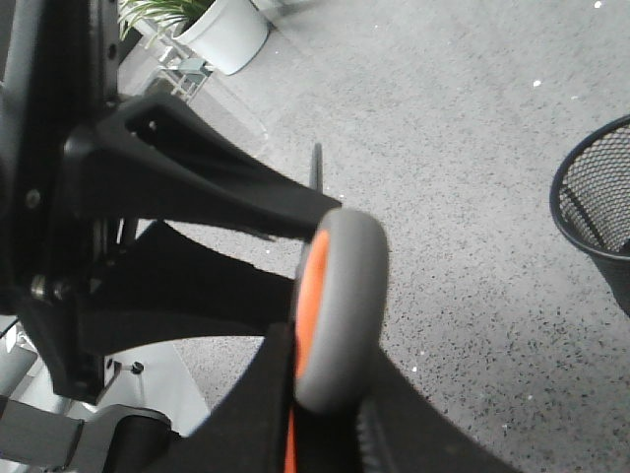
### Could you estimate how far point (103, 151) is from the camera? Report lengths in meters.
0.132

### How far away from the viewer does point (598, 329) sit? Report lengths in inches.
11.7

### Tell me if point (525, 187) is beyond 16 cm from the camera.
Yes.

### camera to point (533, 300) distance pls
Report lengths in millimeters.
334

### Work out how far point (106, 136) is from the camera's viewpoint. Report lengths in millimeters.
132

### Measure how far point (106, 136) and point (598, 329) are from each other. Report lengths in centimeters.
29.5

